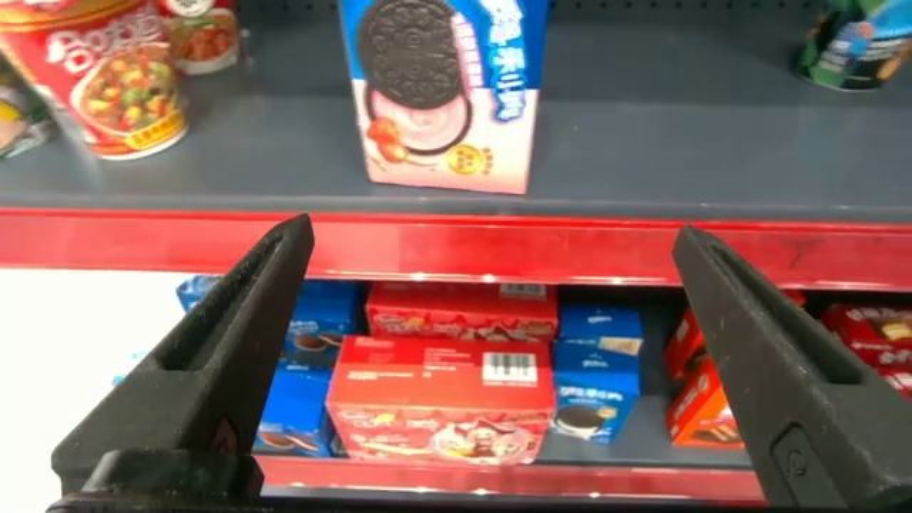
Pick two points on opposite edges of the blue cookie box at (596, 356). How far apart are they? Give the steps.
Physical size: about 17.1 cm
Edges: (592, 440), (599, 308)
Apparent size = sqrt((599 - 592)^2 + (440 - 308)^2) = 132 px
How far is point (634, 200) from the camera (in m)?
0.273
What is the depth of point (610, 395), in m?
0.528
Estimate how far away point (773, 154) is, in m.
0.292
